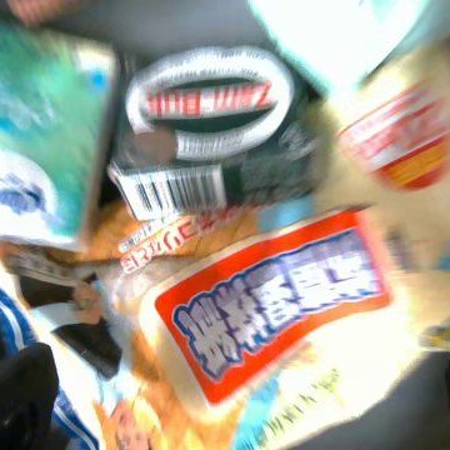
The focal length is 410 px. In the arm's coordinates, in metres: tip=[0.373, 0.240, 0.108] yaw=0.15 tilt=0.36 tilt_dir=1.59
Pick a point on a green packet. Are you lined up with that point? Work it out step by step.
Green packet: pixel (8, 185)
Where the gripper would land: (237, 291)
Error right in the picture: about -0.083 m
Error up in the picture: about 0.042 m
Picture right, in the arm's axes = (cos(yaw), sin(yaw)) = (cos(0.15), sin(0.15)) = (0.989, 0.149)
Picture up, in the arm's axes = (-sin(yaw), cos(yaw)) = (-0.149, 0.989)
Move = error right * picture right + error up * picture up = -0.083 * (0.989, 0.149) + 0.042 * (-0.149, 0.989) = (-0.088, 0.029) m
Goal = tip + move = (0.373, 0.240) + (-0.088, 0.029) = (0.285, 0.269) m
Distance to move = sqrt((-0.088)^2 + 0.029^2) = 0.093 m
Lined up (within 0.02 m)? 0.093 >= 0.02, so no
